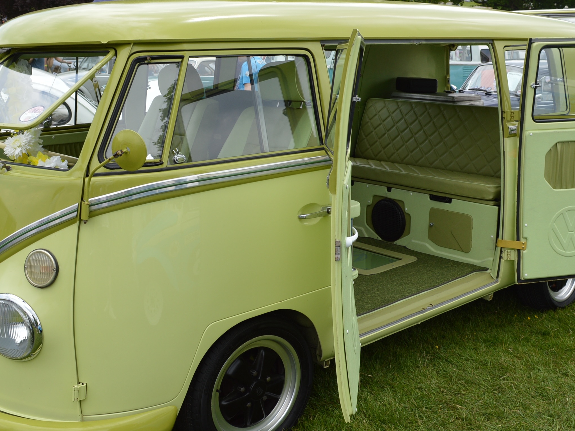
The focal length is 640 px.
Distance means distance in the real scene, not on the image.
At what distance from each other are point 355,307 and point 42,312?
5.06 feet

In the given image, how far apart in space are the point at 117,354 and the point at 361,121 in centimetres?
351

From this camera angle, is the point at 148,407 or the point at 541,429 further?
the point at 541,429

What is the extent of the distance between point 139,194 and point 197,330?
623mm

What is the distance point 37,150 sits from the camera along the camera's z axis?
113 inches

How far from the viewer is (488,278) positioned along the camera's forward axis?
4.21 meters

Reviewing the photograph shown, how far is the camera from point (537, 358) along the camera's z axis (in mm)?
4072

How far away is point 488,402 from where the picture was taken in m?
3.57

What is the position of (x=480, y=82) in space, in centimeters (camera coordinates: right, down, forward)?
(270, -186, 905)

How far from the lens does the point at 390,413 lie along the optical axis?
339cm

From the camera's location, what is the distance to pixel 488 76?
348 inches

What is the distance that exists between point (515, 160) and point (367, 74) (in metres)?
1.76

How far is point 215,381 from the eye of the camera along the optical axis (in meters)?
2.79

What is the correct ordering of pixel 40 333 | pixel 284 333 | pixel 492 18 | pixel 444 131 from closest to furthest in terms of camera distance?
pixel 40 333
pixel 284 333
pixel 492 18
pixel 444 131

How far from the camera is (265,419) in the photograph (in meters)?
3.11

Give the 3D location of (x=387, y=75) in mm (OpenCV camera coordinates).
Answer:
(845, -1187, 5455)

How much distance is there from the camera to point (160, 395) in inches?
102

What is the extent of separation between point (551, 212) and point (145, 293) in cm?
277

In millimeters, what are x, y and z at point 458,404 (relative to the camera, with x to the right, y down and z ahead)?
(954, 1056, 3554)

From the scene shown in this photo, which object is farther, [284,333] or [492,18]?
[492,18]

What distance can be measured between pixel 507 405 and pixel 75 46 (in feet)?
9.47

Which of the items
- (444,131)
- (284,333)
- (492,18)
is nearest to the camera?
(284,333)

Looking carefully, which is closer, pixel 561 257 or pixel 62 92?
pixel 62 92
